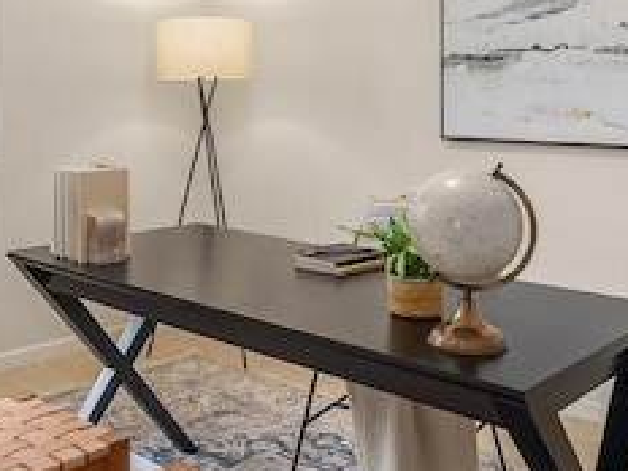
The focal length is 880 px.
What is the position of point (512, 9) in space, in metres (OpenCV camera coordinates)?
(0.71, -0.82, 3.22)

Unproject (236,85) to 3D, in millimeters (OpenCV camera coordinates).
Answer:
(-381, -728, 4217)

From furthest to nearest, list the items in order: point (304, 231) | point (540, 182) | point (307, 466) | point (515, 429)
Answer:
point (304, 231), point (540, 182), point (307, 466), point (515, 429)

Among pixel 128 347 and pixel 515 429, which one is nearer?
pixel 515 429

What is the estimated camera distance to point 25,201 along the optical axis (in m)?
3.66

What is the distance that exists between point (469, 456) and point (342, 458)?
67 centimetres

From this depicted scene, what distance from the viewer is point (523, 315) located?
1.84 metres

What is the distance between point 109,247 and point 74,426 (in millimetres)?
530

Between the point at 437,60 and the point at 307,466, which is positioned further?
the point at 437,60

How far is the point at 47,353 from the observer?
3.82 meters

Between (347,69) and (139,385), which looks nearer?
(139,385)

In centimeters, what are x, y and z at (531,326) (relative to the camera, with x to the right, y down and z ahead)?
(42, 17, 176)

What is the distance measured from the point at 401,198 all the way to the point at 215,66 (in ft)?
4.97

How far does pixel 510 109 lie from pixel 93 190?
167 cm

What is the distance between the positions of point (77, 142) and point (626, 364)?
269 centimetres

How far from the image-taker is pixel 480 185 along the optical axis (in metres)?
1.52

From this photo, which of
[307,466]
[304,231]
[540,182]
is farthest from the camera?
[304,231]

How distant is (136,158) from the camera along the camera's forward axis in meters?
4.11

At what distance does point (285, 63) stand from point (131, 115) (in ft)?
2.49

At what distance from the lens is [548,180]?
3266 mm

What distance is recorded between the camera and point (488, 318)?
72.3 inches

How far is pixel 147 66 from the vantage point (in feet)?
13.4

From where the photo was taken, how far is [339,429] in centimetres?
309
